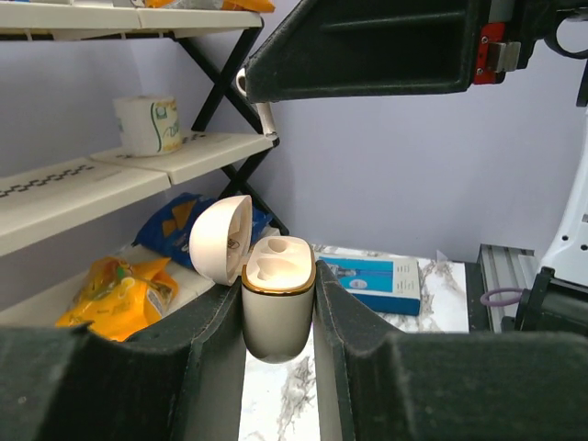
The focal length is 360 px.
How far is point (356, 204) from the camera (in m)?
0.748
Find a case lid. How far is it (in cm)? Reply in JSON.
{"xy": [221, 230], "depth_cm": 10.1}
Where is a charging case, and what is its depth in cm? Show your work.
Pixel: (278, 275)
Opposite edges: (216, 202), (307, 339)
Apparent span = √((307 − 216)² + (339 − 202)²) = 164 px
True span ≈ 5.0 cm
Distance = focal length × true span ÷ apparent span = 360 × 5.0 ÷ 164 = 11.0 cm
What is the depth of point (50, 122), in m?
0.625
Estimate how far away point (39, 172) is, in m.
0.568
